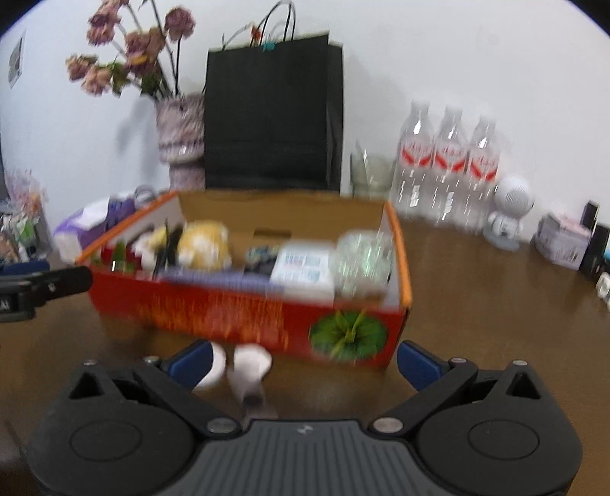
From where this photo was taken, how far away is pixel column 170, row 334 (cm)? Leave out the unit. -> 25.1
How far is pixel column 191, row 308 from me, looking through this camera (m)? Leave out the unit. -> 0.219
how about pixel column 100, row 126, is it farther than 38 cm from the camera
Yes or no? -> yes
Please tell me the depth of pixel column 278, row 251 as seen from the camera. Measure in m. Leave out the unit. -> 0.328
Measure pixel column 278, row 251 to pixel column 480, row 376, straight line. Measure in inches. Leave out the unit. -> 10.8
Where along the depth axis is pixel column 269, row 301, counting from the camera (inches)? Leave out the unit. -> 7.8
